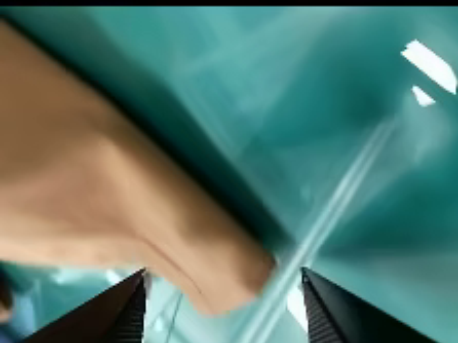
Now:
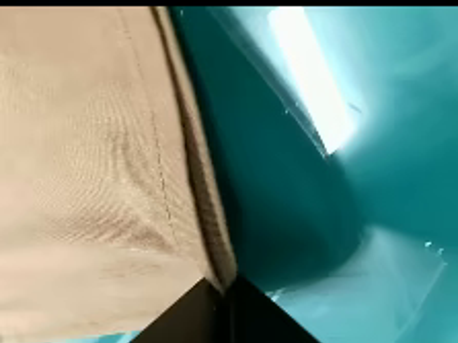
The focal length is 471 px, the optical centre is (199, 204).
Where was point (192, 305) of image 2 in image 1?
on the gripper
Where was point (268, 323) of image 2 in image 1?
on the gripper
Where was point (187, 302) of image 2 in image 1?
on the gripper
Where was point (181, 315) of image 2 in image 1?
on the gripper
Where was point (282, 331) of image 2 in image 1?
on the gripper
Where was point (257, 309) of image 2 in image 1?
on the gripper
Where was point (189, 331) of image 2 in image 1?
on the gripper
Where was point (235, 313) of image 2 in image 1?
on the gripper
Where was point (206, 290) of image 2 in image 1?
on the gripper
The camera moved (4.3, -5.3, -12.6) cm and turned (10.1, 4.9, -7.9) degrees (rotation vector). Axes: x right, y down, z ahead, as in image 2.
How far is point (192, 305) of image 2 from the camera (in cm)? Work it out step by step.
Match in image 1: it moves with the camera, so can't triangulate
Depth ≈ 15.7 cm
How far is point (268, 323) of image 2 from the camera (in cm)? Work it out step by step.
Match in image 1: it moves with the camera, so can't triangulate
Depth ≈ 14.1 cm
